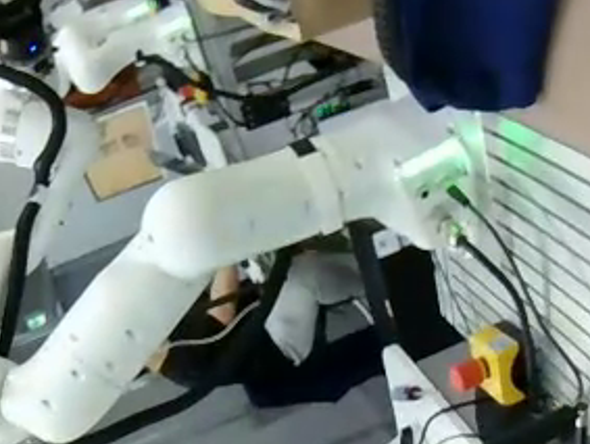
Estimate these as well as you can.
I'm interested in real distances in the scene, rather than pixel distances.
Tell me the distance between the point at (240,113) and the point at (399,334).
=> Somewhere around 87.7 cm.
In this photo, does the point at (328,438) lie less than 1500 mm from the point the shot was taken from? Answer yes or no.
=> No.
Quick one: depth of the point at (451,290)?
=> Somewhere near 109.2 cm.
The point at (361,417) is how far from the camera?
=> The camera is 384.3 cm from the point at (361,417).
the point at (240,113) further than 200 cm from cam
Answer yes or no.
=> Yes.
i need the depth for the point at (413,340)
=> 248.4 cm from the camera.
